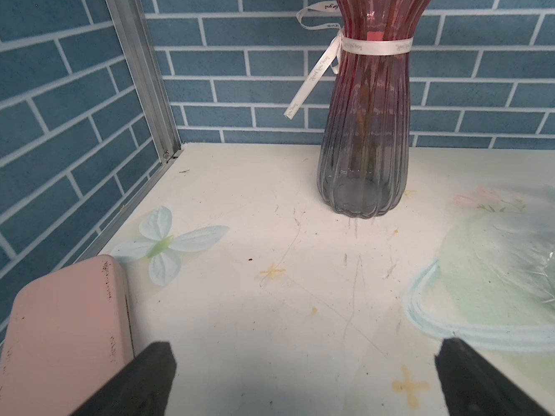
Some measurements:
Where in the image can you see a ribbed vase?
(364, 111)
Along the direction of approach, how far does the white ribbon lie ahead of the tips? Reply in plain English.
Around 19.3 cm to go.
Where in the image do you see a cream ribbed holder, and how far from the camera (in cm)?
I can't spot any cream ribbed holder.
